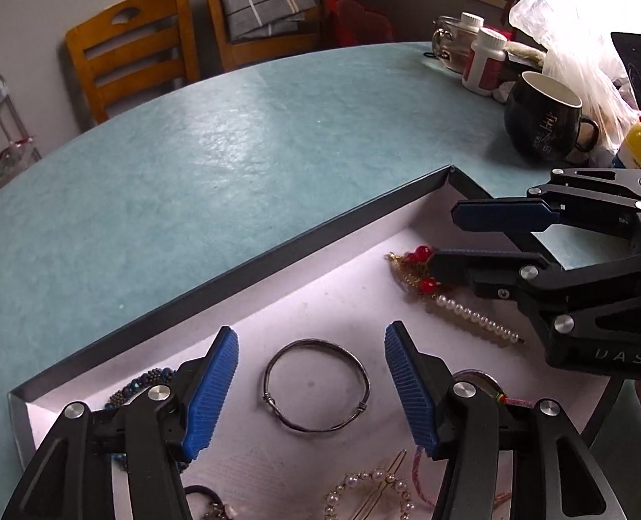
[request] Guess how far the red beaded ornament at (419, 268) is from the lens. Measure in inches. Number only.
[reply] 6.9
[request] Which has the larger distance to the camera, the pearl bar clip at (478, 318) or the round pearl hair clip at (369, 507)?
[reply] pearl bar clip
[request] Depth of the black mug at (544, 119) from the viewer in inches? Number only.
[reply] 8.3
[request] what is distance of the spot at (433, 257) to the camera
Measure in inches. Number only.
[reply] 5.1
[request] Has the spot at (569, 240) got more than 3.2 in of space between it and the camera?
[reply] Yep.
